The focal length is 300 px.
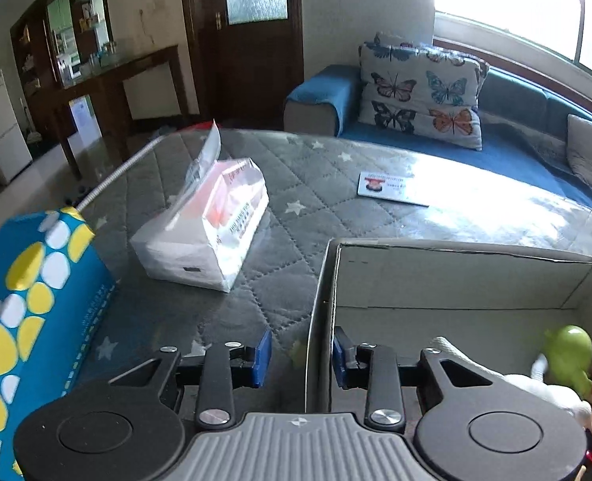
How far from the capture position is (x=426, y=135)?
1.184 m

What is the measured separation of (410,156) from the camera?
1.223ft

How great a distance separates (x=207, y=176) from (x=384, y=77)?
133.0 cm

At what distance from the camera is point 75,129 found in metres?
2.922

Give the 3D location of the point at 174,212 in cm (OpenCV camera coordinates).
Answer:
(-8.6, -2.1, 19.8)

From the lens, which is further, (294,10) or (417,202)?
(294,10)

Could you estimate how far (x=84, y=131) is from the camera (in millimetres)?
2971

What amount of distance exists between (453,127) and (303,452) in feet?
4.721

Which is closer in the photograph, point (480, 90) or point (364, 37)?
point (480, 90)

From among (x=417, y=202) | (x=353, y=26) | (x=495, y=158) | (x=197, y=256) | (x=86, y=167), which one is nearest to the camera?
(x=197, y=256)

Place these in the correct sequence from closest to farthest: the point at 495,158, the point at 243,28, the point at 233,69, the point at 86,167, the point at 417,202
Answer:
the point at 417,202 → the point at 495,158 → the point at 243,28 → the point at 233,69 → the point at 86,167

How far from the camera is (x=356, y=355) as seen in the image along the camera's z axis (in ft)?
0.321

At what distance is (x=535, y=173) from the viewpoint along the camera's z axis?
102.9cm

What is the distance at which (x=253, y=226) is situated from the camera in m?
0.263

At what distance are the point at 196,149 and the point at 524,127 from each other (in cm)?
174.0

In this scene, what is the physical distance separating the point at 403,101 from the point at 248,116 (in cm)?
133.2

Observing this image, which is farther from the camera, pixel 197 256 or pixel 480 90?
pixel 480 90

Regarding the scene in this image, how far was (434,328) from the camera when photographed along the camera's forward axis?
0.562ft

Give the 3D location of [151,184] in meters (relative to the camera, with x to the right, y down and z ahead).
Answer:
(-0.190, -0.076, 0.351)

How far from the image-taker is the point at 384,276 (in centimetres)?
16.9

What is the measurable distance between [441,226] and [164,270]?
258mm

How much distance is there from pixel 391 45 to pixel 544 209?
1322mm

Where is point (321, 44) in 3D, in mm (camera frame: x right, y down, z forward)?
(149, -1203, 1505)
